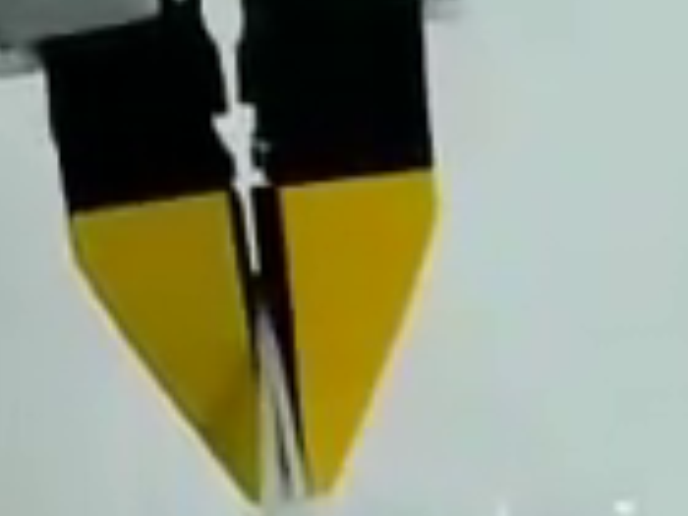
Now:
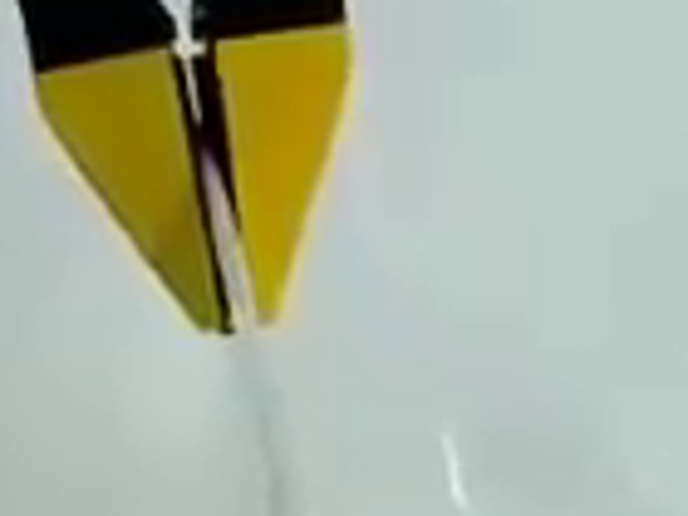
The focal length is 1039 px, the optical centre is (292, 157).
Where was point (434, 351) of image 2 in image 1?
[469, 408]
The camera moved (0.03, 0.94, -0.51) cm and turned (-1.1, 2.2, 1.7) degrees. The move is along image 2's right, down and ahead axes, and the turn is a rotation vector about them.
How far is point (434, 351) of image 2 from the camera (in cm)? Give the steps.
In image 1: (469, 408)
Lens distortion: too large to triangulate
Depth by eye: about 32.2 cm
